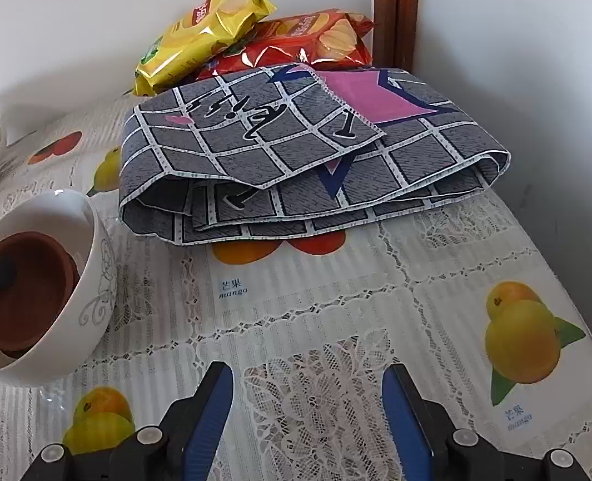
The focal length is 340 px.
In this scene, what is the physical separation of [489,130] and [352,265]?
318 millimetres

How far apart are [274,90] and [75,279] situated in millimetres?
206

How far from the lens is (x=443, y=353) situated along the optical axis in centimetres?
16.0

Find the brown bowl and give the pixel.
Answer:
(34,289)

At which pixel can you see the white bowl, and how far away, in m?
(89,272), 0.138 m

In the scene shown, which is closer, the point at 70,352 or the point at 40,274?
the point at 70,352

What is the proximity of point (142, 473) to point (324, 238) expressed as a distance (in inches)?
6.85

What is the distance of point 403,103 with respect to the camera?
0.25m

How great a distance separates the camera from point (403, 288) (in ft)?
0.61

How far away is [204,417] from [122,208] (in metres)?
0.12

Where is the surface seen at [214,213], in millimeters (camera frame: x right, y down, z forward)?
(-48, -16, 199)

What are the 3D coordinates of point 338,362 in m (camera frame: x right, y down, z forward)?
(0.021, 0.060, 0.161)

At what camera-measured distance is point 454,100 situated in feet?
1.39

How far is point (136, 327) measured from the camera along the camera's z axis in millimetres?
182

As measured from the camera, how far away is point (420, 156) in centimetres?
21.0

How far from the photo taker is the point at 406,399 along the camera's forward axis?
0.09m

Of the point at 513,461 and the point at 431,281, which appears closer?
the point at 513,461

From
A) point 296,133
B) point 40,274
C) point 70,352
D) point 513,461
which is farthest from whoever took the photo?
point 296,133

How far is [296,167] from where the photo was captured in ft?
0.71
